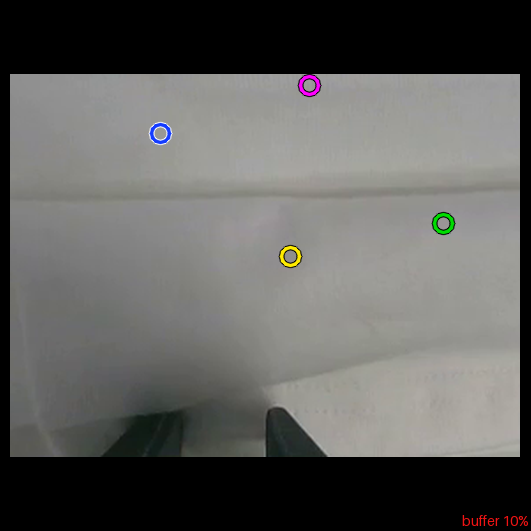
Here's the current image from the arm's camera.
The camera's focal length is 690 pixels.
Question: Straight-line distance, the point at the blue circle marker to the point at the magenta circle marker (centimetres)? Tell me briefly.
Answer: 2.9 cm or so.

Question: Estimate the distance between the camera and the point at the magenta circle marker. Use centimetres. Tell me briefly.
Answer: Approximately 13.1 cm.

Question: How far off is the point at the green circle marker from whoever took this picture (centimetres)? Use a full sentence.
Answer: The camera is 14.9 cm from the point at the green circle marker.

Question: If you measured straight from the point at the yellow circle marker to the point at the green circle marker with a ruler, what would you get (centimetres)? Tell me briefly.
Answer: Best guess: 3.5 cm.

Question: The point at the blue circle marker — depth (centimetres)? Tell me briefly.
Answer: Looks like 12.4 cm.

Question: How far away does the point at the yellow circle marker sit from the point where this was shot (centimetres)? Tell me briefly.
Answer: Estimated at 13.8 cm.

